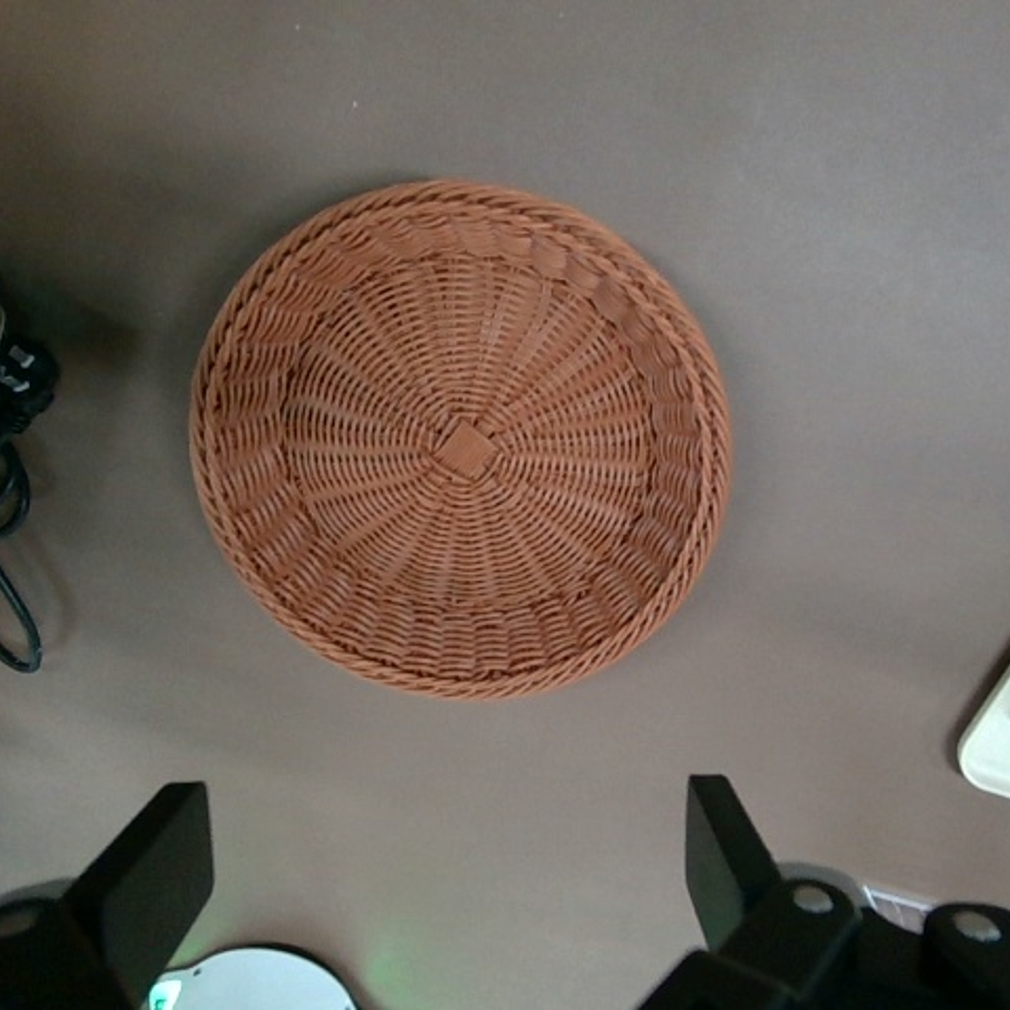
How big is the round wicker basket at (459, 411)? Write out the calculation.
Real size ≈ 28.8 cm
Opposite edges: (192, 439), (729, 439)
Size in pixels = 729 − 192 = 537 px
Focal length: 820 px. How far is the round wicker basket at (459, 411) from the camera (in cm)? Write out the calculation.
Distance = focal length × real size / size in pixels = 820 × 28.8 / 537 = 44.0 cm
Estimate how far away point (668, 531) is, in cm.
47.1
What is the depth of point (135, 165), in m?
0.438
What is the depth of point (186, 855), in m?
0.134
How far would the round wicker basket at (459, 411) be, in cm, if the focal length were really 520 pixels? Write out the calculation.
Distance = focal length × real size / size in pixels = 520 × 28.8 / 537 = 27.9 cm
